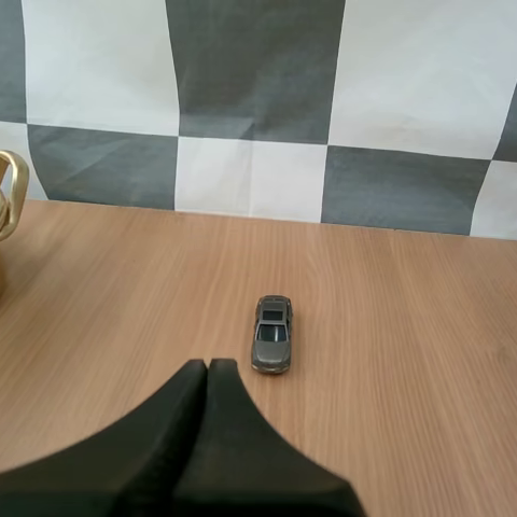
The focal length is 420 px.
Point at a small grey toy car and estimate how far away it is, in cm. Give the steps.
Location: (270, 358)
Endpoints: (254, 333), (291, 335)
Apparent size = sqrt((291 - 254)^2 + (335 - 333)^2) = 37 px
Real size: about 2.5 cm
Distance = focal length * real size / apparent size = 420 * 2.5 / 37 = 28.4 cm
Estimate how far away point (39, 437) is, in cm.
23.1
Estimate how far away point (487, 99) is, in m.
0.370
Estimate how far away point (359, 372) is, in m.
0.279
